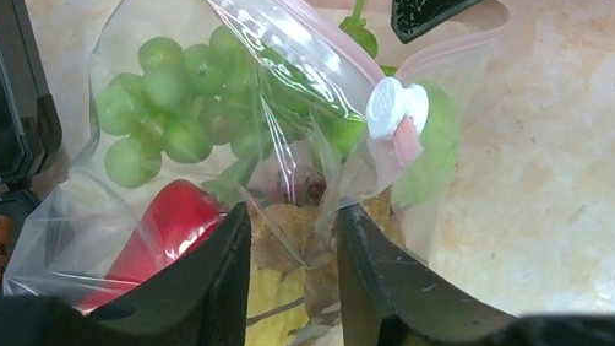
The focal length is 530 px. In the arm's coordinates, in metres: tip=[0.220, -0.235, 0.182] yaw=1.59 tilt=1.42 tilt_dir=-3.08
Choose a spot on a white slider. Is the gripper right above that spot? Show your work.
White slider: pixel (397, 102)
Where the gripper would land: (296, 211)
Error right in the image ≈ 0.031 m
Error up in the image ≈ 0.014 m
Image right, in the arm's axes = (cos(yaw), sin(yaw)) = (cos(1.59), sin(1.59)) = (-0.019, 1.000)
Image up, in the arm's axes = (-sin(yaw), cos(yaw)) = (-1.000, -0.019)
Move = error right * image right + error up * image up = 0.031 * (-0.019, 1.000) + 0.014 * (-1.000, -0.019) = (-0.015, 0.031) m
New position = tip + move = (0.220, -0.235) + (-0.015, 0.031) = (0.205, -0.204) m
Length of the move = sqrt((-0.015)^2 + 0.031^2) = 0.034 m
Lined up (within 0.02 m)? 0.034 >= 0.02, so no
